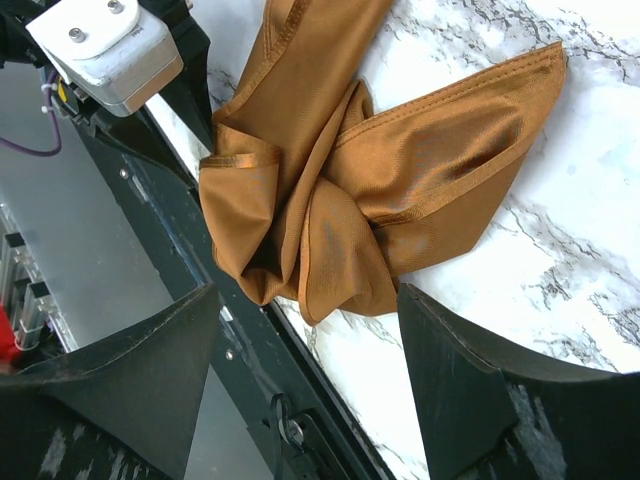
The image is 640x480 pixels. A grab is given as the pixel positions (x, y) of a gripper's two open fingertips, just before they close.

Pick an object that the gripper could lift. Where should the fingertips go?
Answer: [[269, 394], [295, 415]]

